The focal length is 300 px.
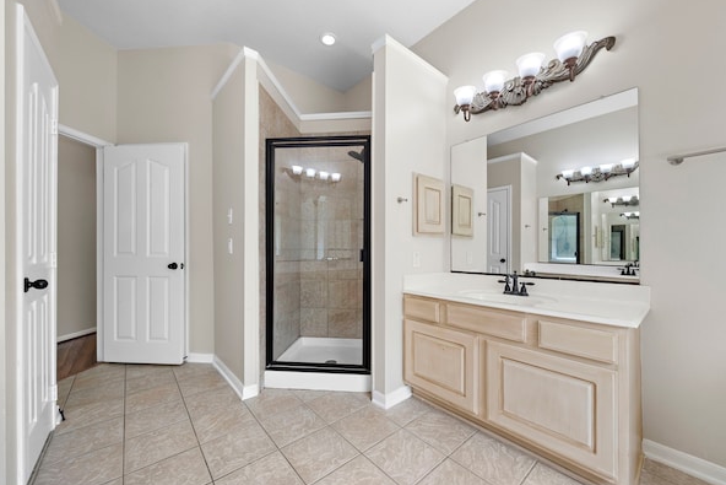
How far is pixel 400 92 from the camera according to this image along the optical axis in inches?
85.8

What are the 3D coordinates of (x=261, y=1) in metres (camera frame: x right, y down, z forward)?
(-0.81, -1.95, 2.50)

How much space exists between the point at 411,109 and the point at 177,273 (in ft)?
8.35

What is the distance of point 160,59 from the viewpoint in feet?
10.1

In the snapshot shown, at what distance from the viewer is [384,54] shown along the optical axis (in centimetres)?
210

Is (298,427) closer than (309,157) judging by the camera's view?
Yes

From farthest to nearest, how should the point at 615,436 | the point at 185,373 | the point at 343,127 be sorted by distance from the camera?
the point at 343,127 → the point at 185,373 → the point at 615,436

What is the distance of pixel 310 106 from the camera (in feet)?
12.0

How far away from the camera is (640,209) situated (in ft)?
5.07

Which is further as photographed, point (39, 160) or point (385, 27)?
point (385, 27)

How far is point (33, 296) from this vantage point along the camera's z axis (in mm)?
1602

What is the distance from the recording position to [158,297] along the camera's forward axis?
287 cm

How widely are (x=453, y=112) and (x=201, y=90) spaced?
7.94 ft

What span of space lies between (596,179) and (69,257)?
5238mm

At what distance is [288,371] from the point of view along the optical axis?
2377 mm

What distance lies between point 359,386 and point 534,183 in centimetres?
196

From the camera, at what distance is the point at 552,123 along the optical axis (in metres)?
1.91

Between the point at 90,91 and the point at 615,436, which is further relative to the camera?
the point at 90,91

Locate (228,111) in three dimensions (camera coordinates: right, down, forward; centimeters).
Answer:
(-113, -111, 260)

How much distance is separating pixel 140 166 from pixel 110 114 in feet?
2.18

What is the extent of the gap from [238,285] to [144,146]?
171 centimetres

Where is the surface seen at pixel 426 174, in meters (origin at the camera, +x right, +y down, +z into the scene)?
(0.51, -0.53, 2.35)

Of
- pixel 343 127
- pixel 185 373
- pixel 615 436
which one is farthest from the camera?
pixel 343 127
